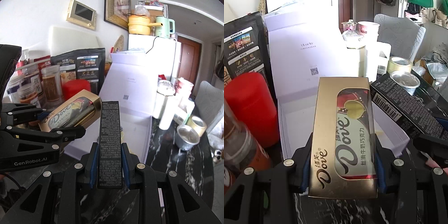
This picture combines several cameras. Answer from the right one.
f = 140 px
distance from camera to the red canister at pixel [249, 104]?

19.8 cm.

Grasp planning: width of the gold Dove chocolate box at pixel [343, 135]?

4.3 cm.

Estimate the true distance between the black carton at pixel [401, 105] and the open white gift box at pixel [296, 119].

28.4 cm.

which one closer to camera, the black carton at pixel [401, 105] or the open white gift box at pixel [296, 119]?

The black carton.

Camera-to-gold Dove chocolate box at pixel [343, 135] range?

9.1 cm.

